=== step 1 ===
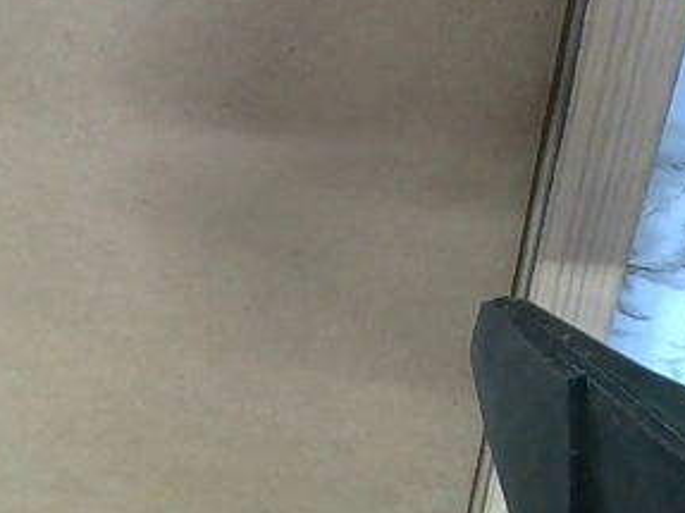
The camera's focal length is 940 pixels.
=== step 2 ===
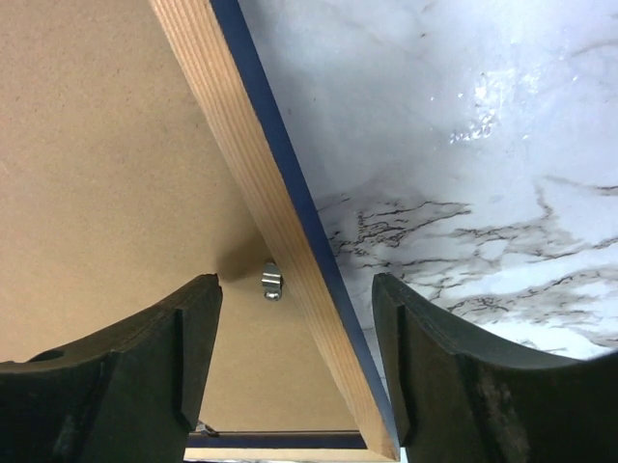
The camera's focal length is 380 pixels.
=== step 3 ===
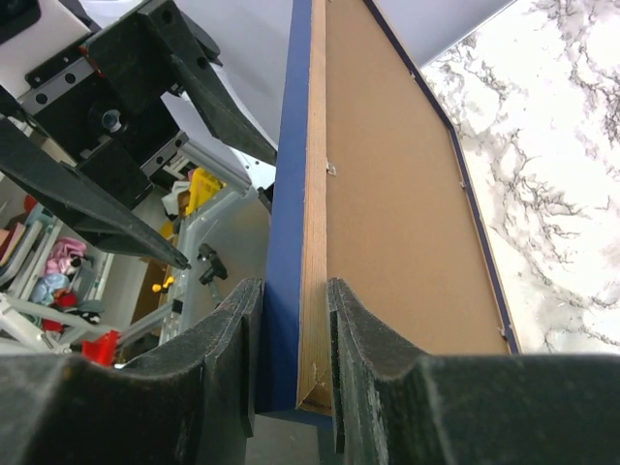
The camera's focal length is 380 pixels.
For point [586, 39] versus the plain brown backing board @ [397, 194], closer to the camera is the plain brown backing board @ [397, 194].
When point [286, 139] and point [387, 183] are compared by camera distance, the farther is point [387, 183].
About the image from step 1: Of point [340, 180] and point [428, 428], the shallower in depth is point [340, 180].
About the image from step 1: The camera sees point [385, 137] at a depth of 0.184 m.
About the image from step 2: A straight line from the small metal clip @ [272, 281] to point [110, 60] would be 0.094 m long.
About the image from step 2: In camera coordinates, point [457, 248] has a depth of 0.144 m.
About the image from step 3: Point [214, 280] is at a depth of 0.825 m.
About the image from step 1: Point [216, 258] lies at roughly 0.210 m from the camera.
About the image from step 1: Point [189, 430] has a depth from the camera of 0.244 m.
